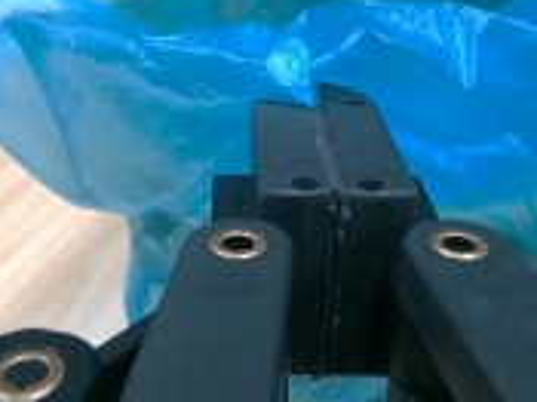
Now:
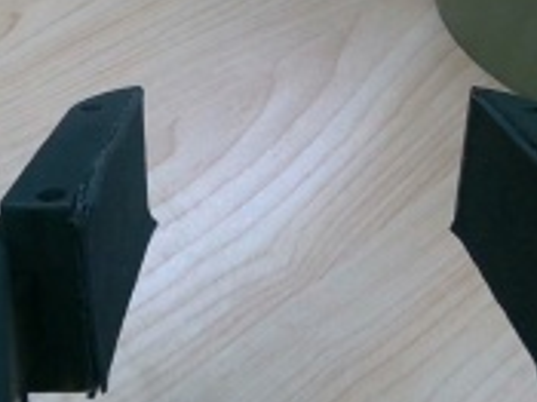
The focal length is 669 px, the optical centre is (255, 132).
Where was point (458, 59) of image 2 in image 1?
out of view
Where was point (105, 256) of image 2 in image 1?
on the gripper
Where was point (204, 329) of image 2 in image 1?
out of view
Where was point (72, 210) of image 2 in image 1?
on the gripper
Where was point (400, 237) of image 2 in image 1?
out of view
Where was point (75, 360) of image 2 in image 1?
on the gripper
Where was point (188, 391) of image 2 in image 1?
out of view
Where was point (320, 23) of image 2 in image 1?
out of view
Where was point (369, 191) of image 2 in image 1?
out of view
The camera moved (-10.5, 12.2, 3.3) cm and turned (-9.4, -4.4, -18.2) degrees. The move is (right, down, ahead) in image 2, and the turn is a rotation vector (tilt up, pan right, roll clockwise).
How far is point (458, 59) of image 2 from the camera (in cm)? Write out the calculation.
In image 1: out of view, so can't triangulate
Depth ≈ 29.5 cm
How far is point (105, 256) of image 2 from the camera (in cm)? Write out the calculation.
In image 1: it moves with the camera, so can't triangulate
Depth ≈ 8.5 cm
